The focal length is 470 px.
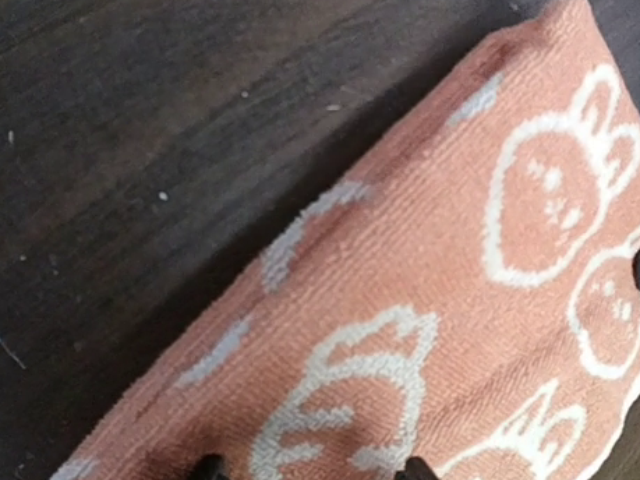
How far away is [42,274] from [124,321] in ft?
0.064

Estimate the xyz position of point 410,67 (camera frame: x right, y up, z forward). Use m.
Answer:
(0.023, 0.042, 0.109)

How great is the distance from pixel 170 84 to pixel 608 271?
13.7cm

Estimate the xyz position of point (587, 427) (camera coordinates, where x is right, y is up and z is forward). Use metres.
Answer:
(0.090, -0.063, 0.131)

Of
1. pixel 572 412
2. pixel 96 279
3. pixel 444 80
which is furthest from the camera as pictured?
pixel 572 412

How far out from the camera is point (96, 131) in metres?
0.084

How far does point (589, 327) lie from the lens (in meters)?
0.129

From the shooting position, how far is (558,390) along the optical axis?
0.404 ft

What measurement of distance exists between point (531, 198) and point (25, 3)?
124mm

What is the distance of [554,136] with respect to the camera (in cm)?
10.6

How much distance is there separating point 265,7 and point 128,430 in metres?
0.093

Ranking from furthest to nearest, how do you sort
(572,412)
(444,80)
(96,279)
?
1. (572,412)
2. (444,80)
3. (96,279)

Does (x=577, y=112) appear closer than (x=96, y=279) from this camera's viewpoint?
No

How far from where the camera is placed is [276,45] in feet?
0.315

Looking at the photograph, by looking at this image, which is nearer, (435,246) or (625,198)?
(435,246)

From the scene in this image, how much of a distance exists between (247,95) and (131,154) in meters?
0.027

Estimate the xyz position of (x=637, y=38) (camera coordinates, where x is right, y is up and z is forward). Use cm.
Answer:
(13.1, 8.2, 15.0)

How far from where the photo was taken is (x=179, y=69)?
0.089 metres

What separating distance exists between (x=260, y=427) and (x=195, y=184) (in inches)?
1.99

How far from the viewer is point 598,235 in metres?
0.124

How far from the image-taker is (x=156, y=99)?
88 mm

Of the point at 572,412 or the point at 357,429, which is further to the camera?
the point at 572,412

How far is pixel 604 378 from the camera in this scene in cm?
13.3
